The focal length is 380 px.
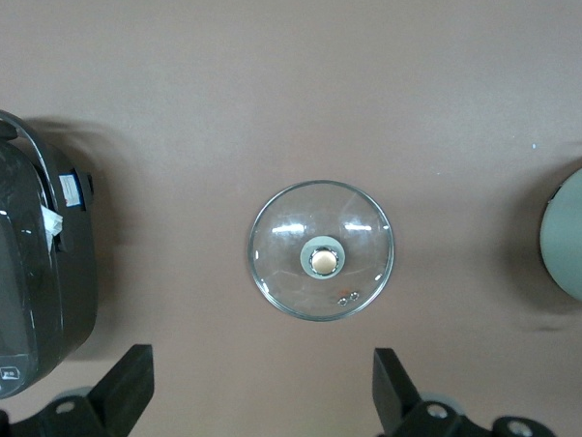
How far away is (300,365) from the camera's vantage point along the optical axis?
66.1 cm

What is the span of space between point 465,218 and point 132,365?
0.599 m

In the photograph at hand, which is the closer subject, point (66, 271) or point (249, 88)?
point (66, 271)

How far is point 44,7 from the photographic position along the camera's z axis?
577 millimetres

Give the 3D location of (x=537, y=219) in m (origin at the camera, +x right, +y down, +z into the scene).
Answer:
(0.405, 0.002, 0.616)

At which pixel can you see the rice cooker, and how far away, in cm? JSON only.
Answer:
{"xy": [28, 271], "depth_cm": 45.7}

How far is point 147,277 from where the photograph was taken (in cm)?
64.1

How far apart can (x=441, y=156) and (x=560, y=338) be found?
38.6 cm

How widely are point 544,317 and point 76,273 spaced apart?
76.2 centimetres

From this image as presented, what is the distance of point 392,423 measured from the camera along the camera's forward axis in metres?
0.126

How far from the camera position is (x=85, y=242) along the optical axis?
563 millimetres

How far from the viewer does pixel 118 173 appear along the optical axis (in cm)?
61.5

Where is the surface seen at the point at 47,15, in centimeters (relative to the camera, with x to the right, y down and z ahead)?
(-37.7, -31.4, 57.9)

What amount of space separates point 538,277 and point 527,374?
178mm

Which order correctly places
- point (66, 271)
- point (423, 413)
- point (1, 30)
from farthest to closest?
point (1, 30) > point (66, 271) > point (423, 413)

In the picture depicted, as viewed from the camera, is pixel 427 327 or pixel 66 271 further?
pixel 427 327

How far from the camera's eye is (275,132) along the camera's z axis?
1.975ft

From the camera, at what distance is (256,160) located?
60.9 centimetres
